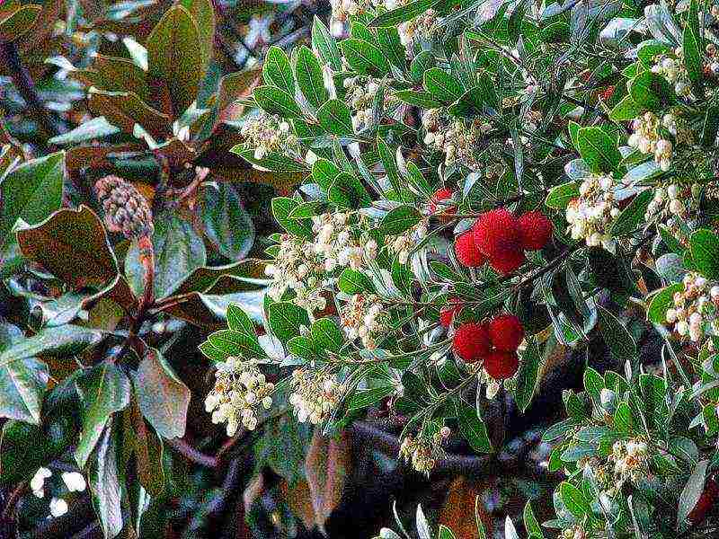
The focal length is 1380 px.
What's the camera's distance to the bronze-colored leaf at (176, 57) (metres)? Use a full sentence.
Along the camera's viewing axis, the bronze-colored leaf at (176, 57) is 1.350 metres out.

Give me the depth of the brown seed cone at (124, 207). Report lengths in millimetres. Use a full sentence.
The brown seed cone at (124, 207) lies at roughly 1286 millimetres from the camera.

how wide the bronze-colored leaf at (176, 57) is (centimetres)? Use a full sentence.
The bronze-colored leaf at (176, 57) is approximately 5.3 centimetres in width.

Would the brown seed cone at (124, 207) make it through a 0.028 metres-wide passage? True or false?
false

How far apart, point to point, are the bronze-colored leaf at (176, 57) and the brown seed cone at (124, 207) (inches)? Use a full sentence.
The brown seed cone at (124, 207) lies at a distance from the bronze-colored leaf at (176, 57) of about 6.6 inches.

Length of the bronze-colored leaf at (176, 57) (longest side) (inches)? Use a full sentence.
The physical length of the bronze-colored leaf at (176, 57) comes to roughly 4.3 inches.

